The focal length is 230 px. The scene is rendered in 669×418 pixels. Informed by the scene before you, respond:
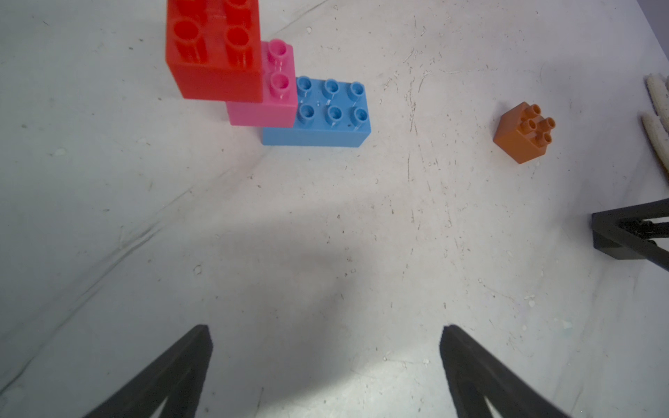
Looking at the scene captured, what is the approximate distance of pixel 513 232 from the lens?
0.598 feet

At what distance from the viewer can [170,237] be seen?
11.8 centimetres

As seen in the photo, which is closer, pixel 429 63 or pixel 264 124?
pixel 264 124

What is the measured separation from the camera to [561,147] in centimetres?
22.2

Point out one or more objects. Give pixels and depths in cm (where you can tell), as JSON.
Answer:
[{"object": "orange-brown brick", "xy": [521, 133], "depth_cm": 18.2}, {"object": "glove", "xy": [657, 105]}, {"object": "stepped red brick", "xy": [213, 54], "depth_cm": 8.3}]

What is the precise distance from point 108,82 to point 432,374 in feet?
0.781

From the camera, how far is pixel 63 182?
11.0 centimetres

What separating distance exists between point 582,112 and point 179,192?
1.227 ft

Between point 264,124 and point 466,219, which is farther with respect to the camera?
point 466,219

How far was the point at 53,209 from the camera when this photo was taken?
10.7 cm

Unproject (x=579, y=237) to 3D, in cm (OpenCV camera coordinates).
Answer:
(21.7, 2.6, 20.3)

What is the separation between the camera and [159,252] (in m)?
0.115

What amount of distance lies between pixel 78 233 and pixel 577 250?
33.9cm

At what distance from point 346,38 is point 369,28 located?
25 mm

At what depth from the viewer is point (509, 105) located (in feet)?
0.703

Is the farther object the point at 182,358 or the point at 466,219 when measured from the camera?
the point at 466,219

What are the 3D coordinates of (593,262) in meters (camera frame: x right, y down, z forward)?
(0.226, 0.045, 0.200)

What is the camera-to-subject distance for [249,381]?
114 mm
